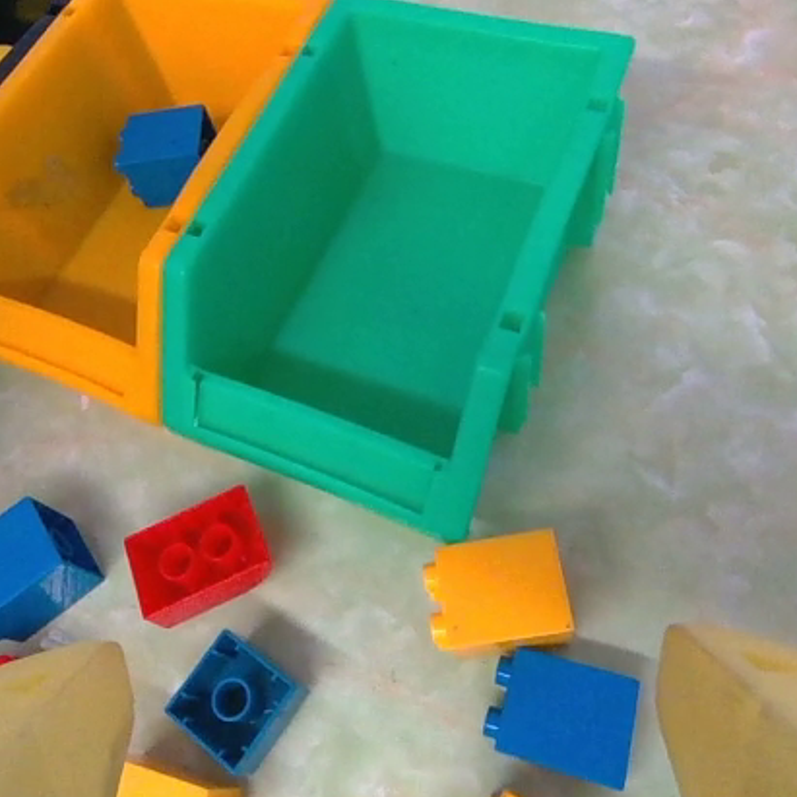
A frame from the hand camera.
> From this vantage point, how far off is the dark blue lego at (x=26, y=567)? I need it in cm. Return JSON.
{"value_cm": 26.5}
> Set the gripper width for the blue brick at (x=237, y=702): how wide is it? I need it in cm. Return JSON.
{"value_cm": 3.5}
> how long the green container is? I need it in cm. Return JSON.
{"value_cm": 18.4}
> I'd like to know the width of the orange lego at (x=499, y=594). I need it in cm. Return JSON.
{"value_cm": 4.0}
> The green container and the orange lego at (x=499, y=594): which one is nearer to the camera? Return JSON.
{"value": "orange lego"}
